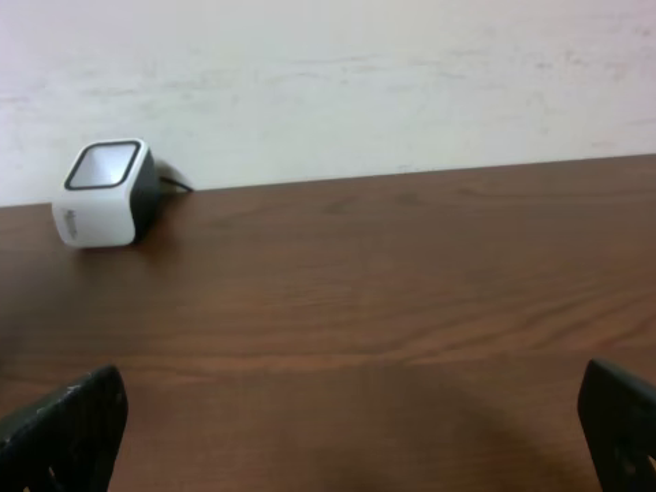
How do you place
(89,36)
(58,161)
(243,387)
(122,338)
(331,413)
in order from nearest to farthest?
(331,413) < (243,387) < (122,338) < (89,36) < (58,161)

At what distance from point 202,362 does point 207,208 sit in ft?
0.905

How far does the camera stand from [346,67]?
1.783 ft

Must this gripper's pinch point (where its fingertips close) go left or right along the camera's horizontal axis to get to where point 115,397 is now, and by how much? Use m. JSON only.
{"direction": "left", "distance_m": 0.047}

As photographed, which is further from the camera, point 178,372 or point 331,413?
point 178,372

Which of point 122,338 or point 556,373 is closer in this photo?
point 556,373

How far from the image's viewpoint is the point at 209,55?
538 millimetres

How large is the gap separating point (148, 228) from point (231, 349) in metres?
0.257

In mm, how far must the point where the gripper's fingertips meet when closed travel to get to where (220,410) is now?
232

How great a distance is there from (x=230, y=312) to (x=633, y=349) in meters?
0.315

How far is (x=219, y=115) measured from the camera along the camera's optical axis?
57.4 cm

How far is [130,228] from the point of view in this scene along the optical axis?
496 mm

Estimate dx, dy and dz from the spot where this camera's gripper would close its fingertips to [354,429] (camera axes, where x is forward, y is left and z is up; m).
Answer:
(0.181, -0.013, -0.080)

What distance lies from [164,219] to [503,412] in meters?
0.444

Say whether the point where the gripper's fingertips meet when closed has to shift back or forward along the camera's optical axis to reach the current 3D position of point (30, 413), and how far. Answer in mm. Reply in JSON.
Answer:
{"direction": "back", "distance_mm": 21}

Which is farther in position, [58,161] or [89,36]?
[58,161]

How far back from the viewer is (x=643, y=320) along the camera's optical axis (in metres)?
0.327

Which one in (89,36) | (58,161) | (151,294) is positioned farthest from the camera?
(58,161)

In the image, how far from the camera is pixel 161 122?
1.897 ft

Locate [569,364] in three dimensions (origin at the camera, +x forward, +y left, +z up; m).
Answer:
(0.300, -0.168, -0.082)

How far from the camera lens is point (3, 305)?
43.4cm

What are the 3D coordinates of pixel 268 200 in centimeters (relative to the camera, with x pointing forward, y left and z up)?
(57.6, 7.6, 5.9)

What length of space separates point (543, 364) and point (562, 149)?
40.2 cm

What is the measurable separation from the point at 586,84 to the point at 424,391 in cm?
48.1

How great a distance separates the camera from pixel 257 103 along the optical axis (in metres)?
0.565

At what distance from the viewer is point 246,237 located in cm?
50.0

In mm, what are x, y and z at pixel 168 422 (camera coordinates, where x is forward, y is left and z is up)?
(296, 105, -117)
